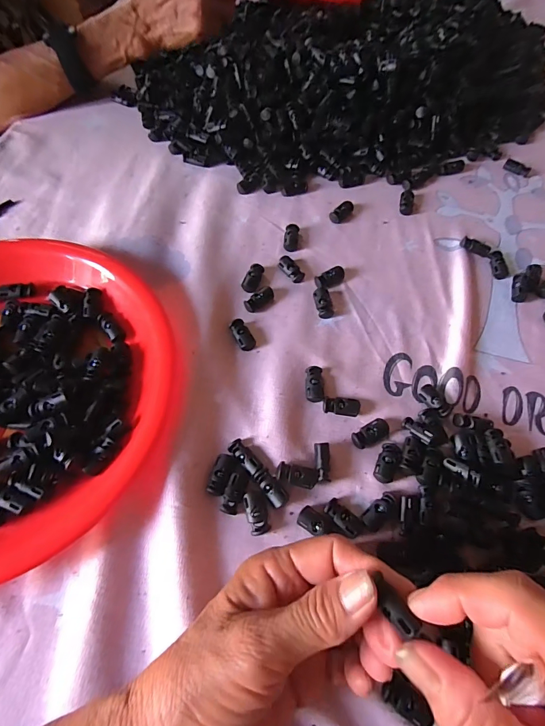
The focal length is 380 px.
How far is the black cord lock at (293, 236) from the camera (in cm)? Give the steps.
Endpoints: (293, 223), (290, 252)
Physical size ≈ 2.8 cm
Size in pixels = √((293 − 290)² + (252 − 223)²) = 29 px
Distance = focal length × physical size / size in pixels = 380 × 2.8 / 29 = 36.7 cm
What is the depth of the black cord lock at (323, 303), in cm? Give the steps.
Endpoints: (319, 287), (327, 319)
Physical size ≈ 2.9 cm
Size in pixels = √((327 − 319)² + (319 − 287)²) = 33 px
Distance = focal length × physical size / size in pixels = 380 × 2.9 / 33 = 33.4 cm
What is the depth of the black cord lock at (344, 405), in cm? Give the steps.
Endpoints: (323, 404), (360, 409)
Physical size ≈ 2.9 cm
Size in pixels = √((360 − 323)² + (409 − 404)²) = 37 px
Distance = focal length × physical size / size in pixels = 380 × 2.9 / 37 = 29.8 cm
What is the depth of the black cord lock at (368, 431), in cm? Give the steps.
Endpoints: (353, 445), (388, 424)
Physical size ≈ 3.0 cm
Size in pixels = √((388 − 353)² + (445 − 424)²) = 41 px
Distance = focal length × physical size / size in pixels = 380 × 3.0 / 41 = 27.8 cm
